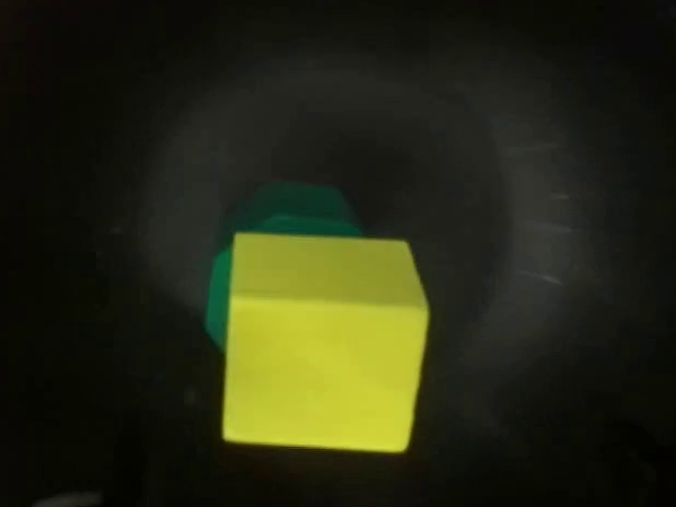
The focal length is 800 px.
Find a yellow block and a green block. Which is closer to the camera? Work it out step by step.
Yellow block: at (328, 302), depth ≈ 12.8 cm
Green block: at (289, 209), depth ≈ 17.8 cm
Depths: 12.8 < 17.8
Answer: yellow block
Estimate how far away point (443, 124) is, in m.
0.186
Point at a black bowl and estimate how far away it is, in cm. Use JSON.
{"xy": [575, 119], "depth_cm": 17.6}
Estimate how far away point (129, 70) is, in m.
0.170
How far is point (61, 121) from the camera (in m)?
0.165
